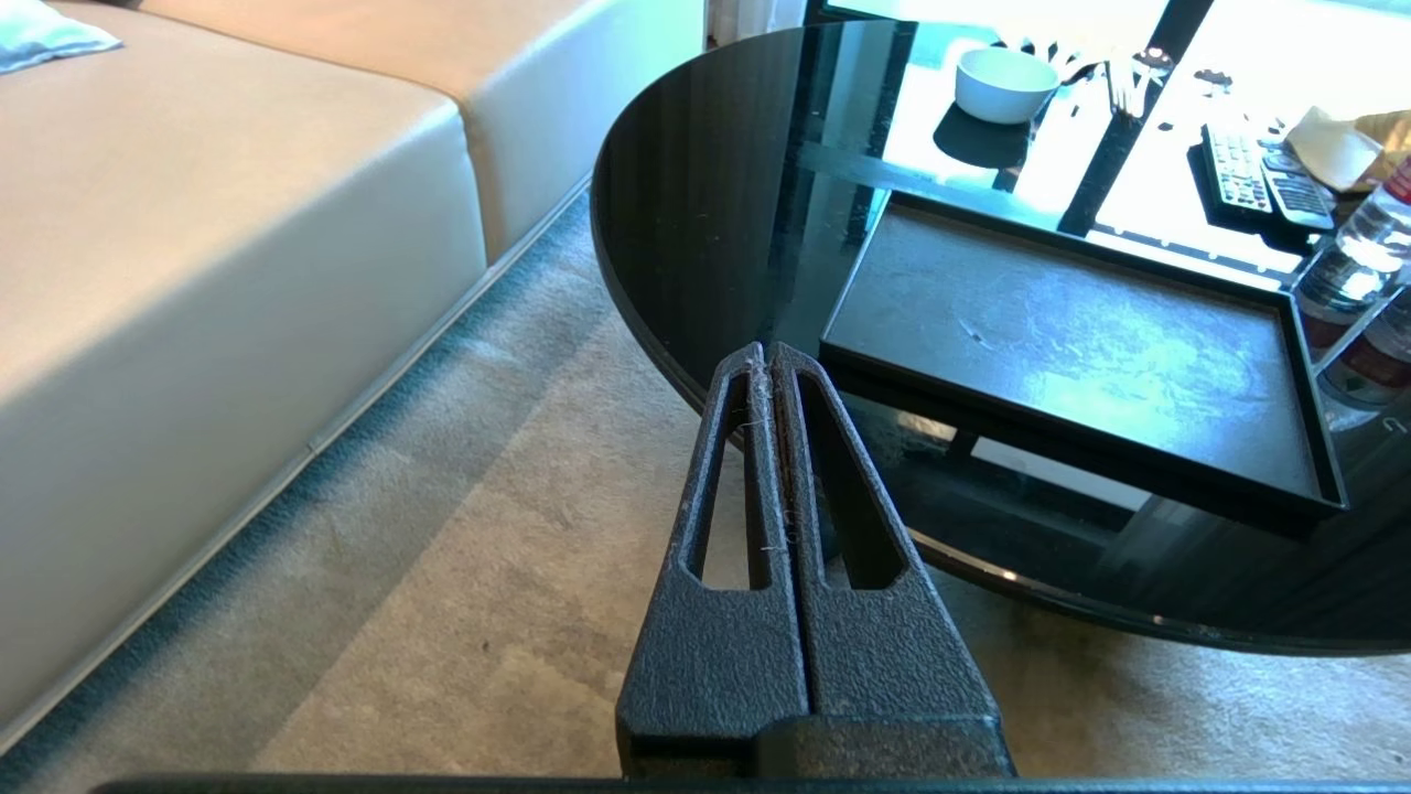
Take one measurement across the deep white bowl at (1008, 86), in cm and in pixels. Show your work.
Physical span ≈ 10.5 cm
Opposite edges: (955, 77), (1050, 94)
Apparent span = √((1050 - 955)² + (94 - 77)²) = 97 px
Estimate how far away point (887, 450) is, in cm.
47.8
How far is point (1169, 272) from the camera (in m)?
0.622
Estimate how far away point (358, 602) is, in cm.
84.5
